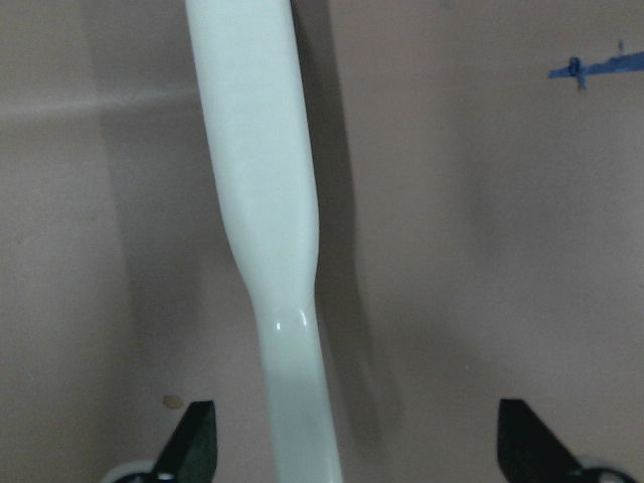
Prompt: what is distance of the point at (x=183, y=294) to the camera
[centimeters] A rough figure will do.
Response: About 23 cm

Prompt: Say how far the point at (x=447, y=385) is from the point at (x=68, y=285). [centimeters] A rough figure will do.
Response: About 20 cm

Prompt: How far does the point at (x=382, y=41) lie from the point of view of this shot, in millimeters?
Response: About 234 mm

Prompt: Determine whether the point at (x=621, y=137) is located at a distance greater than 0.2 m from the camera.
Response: Yes

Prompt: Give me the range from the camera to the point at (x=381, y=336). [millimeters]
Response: About 242 mm

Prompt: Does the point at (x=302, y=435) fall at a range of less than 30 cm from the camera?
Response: Yes

